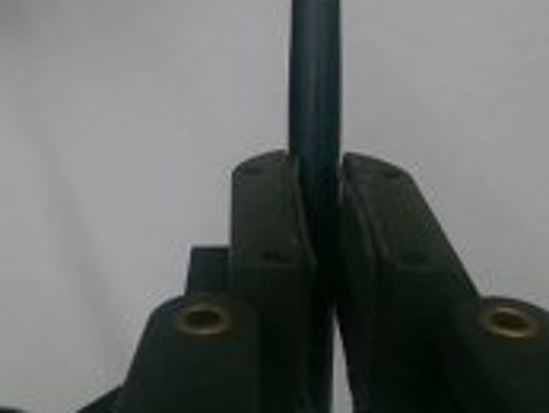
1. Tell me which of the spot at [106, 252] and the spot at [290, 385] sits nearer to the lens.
The spot at [290, 385]
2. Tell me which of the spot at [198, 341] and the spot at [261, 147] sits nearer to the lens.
The spot at [198, 341]
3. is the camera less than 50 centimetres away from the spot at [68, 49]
Yes
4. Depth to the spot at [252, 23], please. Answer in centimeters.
26.3 centimetres
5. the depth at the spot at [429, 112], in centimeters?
23.4 centimetres
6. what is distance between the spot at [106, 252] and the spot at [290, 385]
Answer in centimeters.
14.0 centimetres
